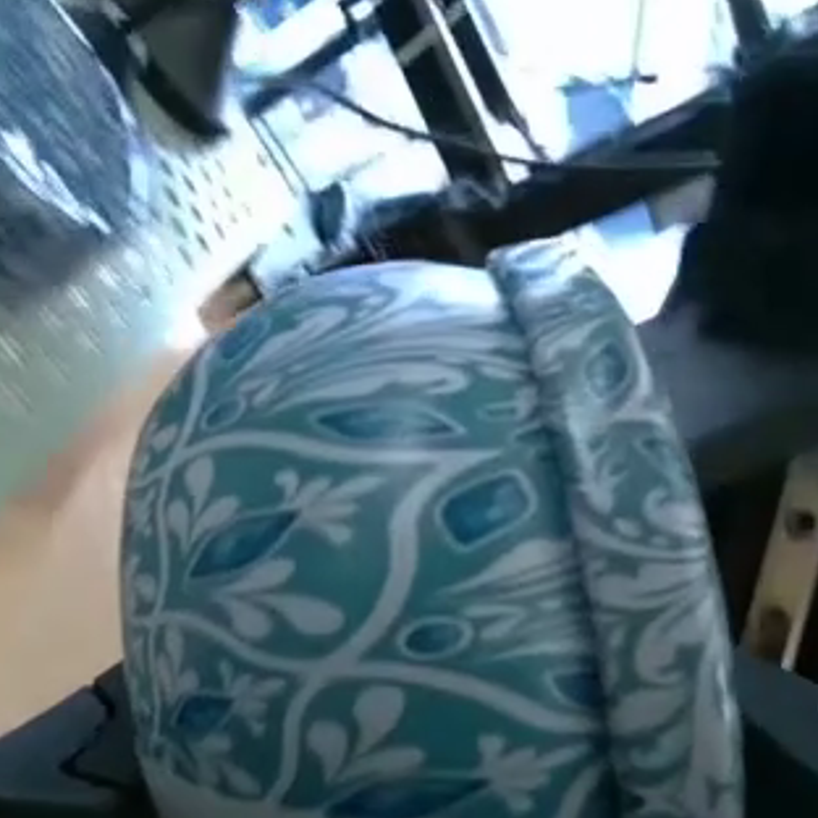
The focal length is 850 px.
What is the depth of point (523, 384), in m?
0.065
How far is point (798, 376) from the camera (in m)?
0.129
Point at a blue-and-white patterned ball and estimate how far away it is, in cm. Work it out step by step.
Location: (431, 643)
Edge pixels: (123, 634), (713, 579)
Span in pixels = sqrt((713 - 123)^2 + (634 - 579)^2) = 593 px
Real span ≈ 4.4 cm
Depth = focal length * real span / span in pixels = 850 * 4.4 / 593 = 6.3 cm
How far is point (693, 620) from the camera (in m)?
0.057
